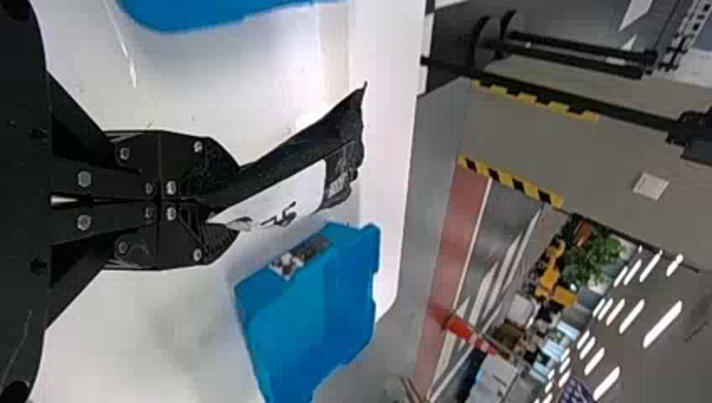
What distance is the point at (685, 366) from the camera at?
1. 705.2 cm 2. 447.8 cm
2. 447.8 cm

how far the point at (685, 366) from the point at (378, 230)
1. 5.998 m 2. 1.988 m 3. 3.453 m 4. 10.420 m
1. 5.998 m

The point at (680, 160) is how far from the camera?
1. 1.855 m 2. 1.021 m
1. 1.855 m

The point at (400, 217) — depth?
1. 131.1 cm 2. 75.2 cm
2. 75.2 cm

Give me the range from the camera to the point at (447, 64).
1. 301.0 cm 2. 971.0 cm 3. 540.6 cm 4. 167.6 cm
4. 167.6 cm

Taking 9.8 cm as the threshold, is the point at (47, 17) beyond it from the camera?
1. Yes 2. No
1. Yes

